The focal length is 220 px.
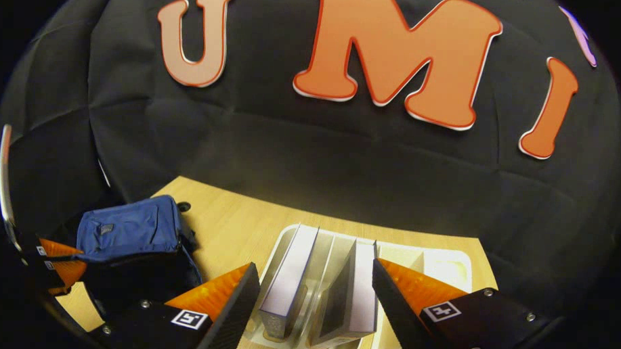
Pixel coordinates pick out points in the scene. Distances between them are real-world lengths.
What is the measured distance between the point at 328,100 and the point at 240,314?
41.5 cm

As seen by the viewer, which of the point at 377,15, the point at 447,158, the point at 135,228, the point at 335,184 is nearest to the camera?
the point at 377,15

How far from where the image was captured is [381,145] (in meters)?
0.453

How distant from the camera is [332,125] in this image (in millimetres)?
449

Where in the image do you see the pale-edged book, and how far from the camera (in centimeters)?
(290,283), 21.1 centimeters

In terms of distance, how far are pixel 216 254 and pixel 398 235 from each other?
50.1cm

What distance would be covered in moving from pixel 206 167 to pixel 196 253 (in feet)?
0.992

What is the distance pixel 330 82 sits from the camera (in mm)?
379

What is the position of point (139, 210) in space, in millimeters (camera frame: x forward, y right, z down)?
(382, -394, 98)

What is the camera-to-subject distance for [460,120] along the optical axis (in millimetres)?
354

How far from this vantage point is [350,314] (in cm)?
18.5

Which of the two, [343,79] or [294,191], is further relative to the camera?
[294,191]

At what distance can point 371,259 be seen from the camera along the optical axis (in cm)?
26.6

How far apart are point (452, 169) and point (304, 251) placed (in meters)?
0.413

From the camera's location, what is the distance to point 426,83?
32.5 cm

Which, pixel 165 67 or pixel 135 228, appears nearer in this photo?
pixel 135 228

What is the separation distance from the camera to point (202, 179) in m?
0.649

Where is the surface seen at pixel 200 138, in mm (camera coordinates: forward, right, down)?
(540, -302, -112)

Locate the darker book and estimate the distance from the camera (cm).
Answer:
[350, 299], 20.6 cm
